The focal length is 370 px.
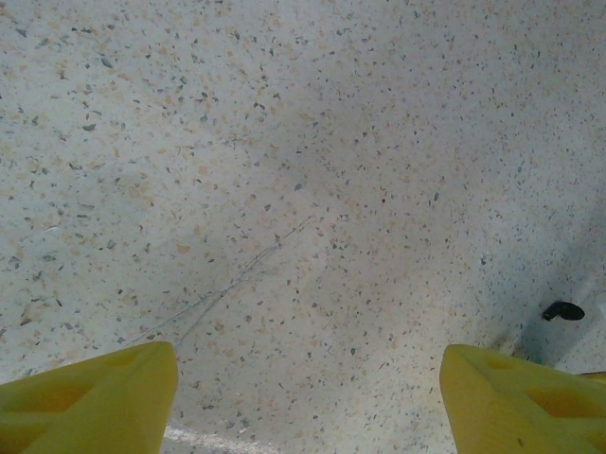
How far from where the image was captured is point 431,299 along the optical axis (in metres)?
0.231

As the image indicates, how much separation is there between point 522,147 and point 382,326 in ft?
0.550

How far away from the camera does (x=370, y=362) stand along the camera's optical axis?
0.698ft

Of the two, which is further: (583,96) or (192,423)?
(583,96)

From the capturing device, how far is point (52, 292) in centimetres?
13.9

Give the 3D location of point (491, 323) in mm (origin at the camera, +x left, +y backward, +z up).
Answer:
(-135, -262, -69)

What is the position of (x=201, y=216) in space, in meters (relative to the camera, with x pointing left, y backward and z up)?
(0.045, -0.162, 0.005)

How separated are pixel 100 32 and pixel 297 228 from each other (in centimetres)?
11.5

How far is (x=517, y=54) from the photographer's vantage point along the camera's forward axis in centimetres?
25.2

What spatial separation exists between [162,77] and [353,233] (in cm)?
11.8

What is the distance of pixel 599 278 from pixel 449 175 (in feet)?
0.706

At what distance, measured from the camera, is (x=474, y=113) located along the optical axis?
0.237 m

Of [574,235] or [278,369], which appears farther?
[574,235]

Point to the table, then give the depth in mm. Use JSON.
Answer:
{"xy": [284, 142], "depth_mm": 178}

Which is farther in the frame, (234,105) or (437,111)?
(437,111)

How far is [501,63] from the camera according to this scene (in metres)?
0.246

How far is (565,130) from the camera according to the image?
0.940 feet

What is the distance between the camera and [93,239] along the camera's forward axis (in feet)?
0.471
